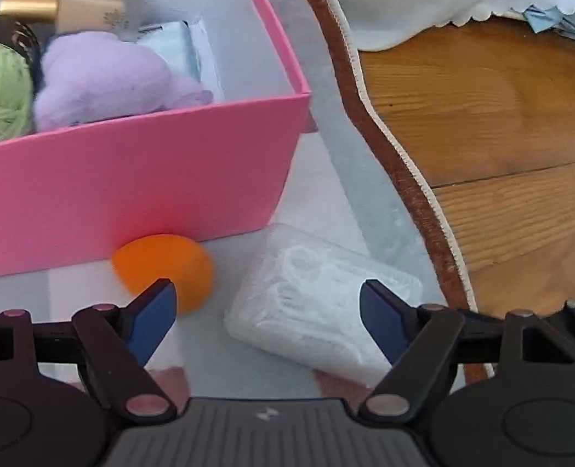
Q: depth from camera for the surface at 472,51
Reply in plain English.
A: The estimated depth of the surface at 472,51 from the camera is 15.5 inches.
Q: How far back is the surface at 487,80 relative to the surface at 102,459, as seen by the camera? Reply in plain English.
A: Taking the surface at 102,459 as the reference, the surface at 487,80 is farther away by 12.6 inches.
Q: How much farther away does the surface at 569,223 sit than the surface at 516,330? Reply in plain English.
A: The surface at 569,223 is more remote from the camera than the surface at 516,330 by 8.6 inches.
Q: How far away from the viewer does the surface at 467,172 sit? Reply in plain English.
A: Looking through the camera, the surface at 467,172 is about 11.8 inches away.
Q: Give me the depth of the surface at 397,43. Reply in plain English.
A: The surface at 397,43 appears at a camera distance of 13.5 inches.
